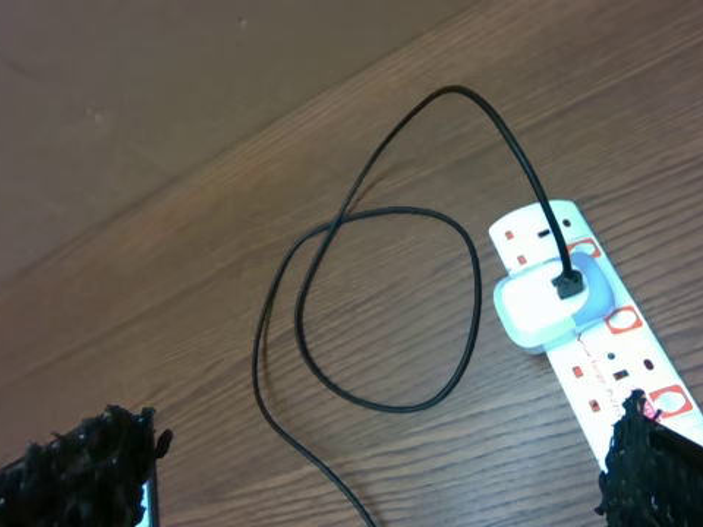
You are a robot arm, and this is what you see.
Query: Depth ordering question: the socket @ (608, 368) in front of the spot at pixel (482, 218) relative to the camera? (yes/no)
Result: Yes.
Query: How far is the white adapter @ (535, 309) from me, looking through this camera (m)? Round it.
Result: 0.29 meters.
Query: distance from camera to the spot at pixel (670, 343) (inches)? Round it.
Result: 12 inches.
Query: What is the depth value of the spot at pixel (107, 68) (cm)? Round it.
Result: 47 centimeters.
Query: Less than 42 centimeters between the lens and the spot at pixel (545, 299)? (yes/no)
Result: Yes.
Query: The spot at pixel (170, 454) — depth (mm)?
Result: 455 millimeters.
